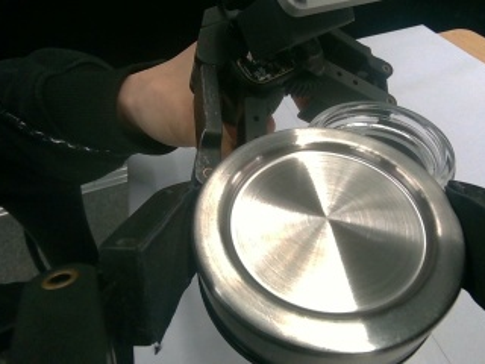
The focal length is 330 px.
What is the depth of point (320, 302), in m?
0.069
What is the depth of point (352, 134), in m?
0.098
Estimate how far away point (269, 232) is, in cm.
8.0
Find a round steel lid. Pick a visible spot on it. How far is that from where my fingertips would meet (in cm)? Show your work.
Where the fingertips would meet: pixel (316, 201), depth ≈ 11.2 cm
Round steel lid: pixel (329, 237), depth ≈ 7.9 cm
Forward = object depth - fingertip depth = 7.9 - 11.2 = -3.3 cm
Right of the fingertips ≈ 0.1 cm
Down from the fingertips ≈ 0.7 cm
Total distance = sqrt(forward^2 + right^2 + down^2) = sqrt((-3.3)^2 + 0.1^2 + 0.7^2) = 3.4 cm
